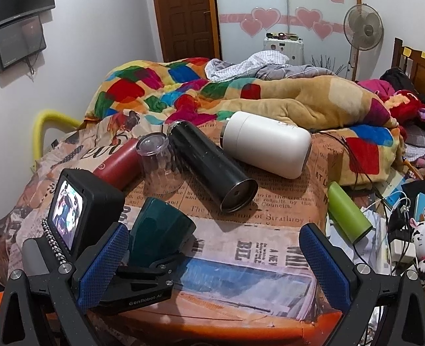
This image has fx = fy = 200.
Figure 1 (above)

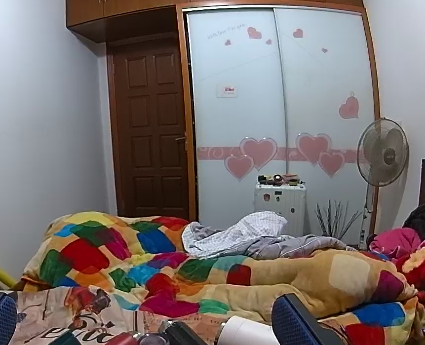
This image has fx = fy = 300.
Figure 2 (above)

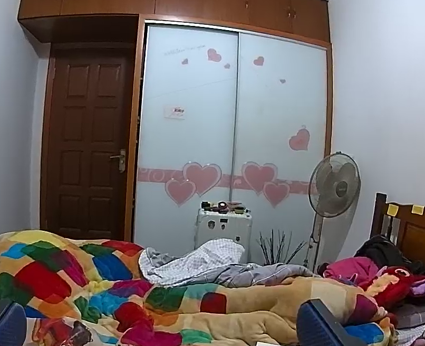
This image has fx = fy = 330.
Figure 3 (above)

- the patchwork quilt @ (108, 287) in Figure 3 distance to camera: 1033 millimetres
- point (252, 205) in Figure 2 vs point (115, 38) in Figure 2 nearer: point (252, 205) in Figure 2
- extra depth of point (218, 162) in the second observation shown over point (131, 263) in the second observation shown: 1299 millimetres
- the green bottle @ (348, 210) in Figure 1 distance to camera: 387 millimetres
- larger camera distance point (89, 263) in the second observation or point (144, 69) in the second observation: point (144, 69) in the second observation
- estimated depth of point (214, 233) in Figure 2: 1297 millimetres
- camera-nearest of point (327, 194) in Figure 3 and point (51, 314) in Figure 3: point (51, 314) in Figure 3
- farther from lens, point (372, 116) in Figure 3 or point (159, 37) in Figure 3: point (159, 37) in Figure 3
